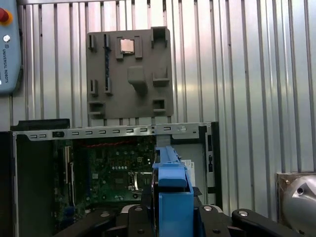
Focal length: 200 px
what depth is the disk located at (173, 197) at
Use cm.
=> 11.9 cm.
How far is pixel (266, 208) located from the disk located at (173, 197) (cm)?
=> That's roughly 48.1 cm.
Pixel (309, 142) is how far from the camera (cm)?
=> Approximately 48.6 cm.
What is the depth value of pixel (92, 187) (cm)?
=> Approximately 46.6 cm.
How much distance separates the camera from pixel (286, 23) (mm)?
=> 495 mm or so.
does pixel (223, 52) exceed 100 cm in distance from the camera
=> Nope.
